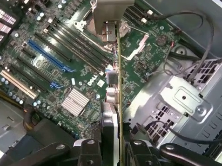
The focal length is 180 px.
From where the picture was taken, the gpu seen at (117,96) is about 15.1 centimeters away.
The gpu seen at (117,96) and pixel (64,108) are 25.0 centimeters apart.
The camera depth at pixel (6,84) is 36.3 centimeters.
